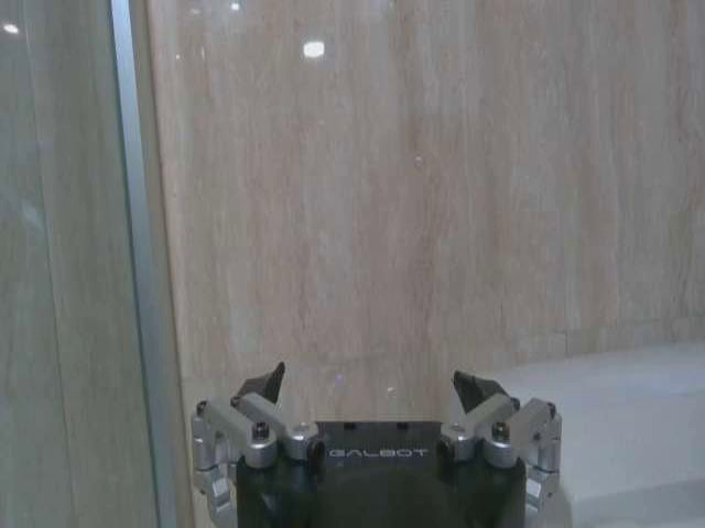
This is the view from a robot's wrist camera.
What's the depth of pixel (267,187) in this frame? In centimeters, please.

55.6 cm

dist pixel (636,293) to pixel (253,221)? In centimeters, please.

60.9 cm

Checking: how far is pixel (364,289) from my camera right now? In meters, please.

0.549 m

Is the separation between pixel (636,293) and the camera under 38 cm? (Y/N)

N

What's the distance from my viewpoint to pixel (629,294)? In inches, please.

22.4 in

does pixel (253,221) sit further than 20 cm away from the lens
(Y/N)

Y

